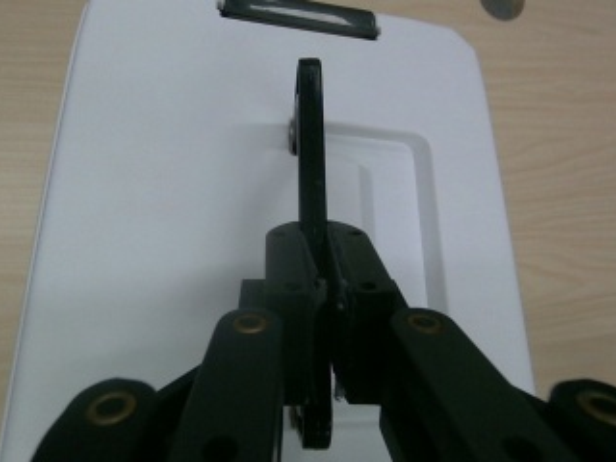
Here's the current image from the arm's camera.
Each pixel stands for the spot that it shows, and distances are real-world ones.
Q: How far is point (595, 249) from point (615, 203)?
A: 5.0 cm
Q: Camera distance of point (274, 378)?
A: 5.9 cm
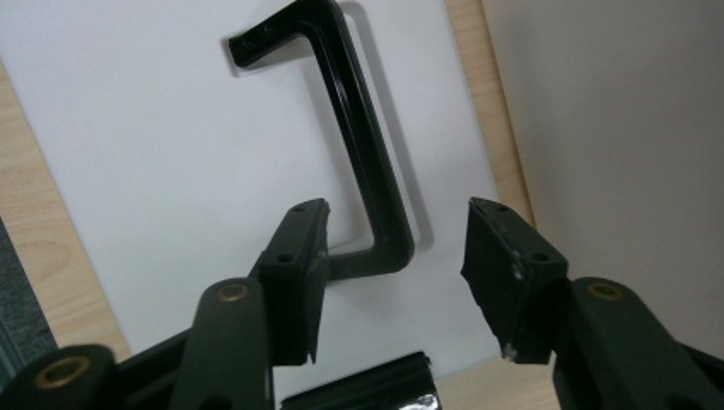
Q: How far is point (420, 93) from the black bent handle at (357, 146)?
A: 4.3 cm
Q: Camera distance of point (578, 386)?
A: 6.4 cm
